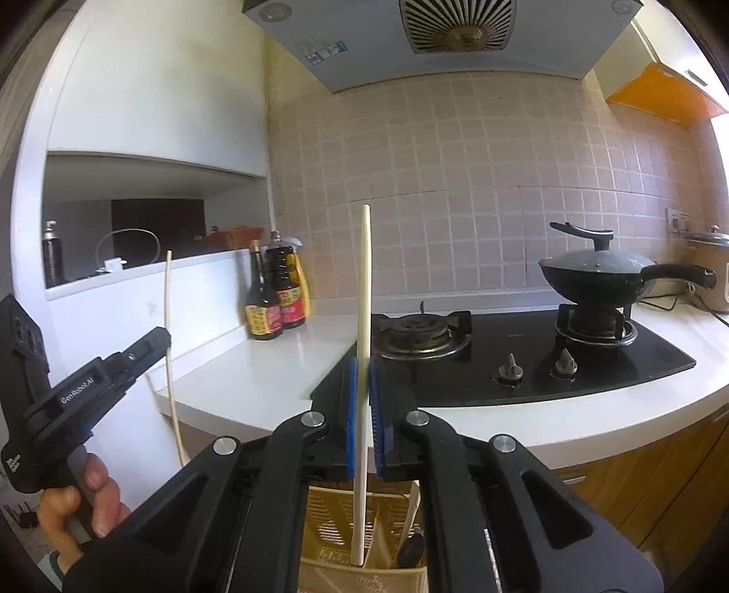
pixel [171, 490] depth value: 4.5 cm.
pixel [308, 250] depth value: 91.3 cm.
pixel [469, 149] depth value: 69.8 cm.
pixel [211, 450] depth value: 6.1 cm.
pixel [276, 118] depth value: 83.6 cm.
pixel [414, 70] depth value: 65.6 cm.
